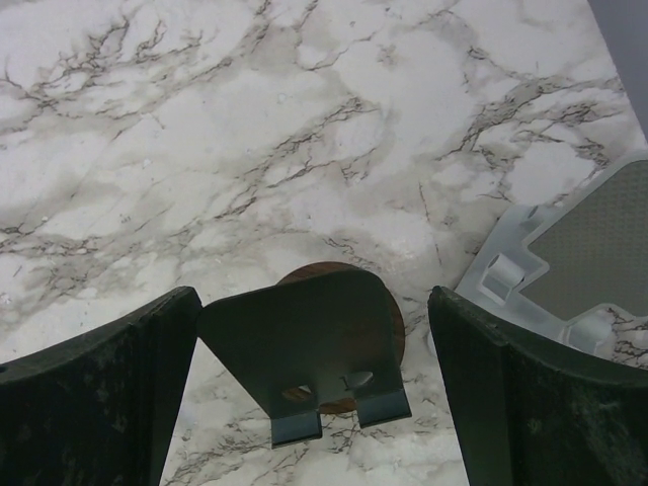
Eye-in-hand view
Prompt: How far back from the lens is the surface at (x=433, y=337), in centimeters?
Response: 14.4 centimeters.

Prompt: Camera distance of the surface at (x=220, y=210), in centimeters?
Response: 26.5 centimeters.

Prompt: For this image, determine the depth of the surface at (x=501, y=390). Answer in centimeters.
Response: 8.7 centimeters.

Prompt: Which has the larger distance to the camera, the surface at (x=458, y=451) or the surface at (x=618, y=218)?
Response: The surface at (x=458, y=451).

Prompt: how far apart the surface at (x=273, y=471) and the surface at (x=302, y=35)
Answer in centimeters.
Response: 29.0 centimeters.

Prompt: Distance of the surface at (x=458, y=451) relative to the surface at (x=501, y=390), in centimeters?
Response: 18.6 centimeters.

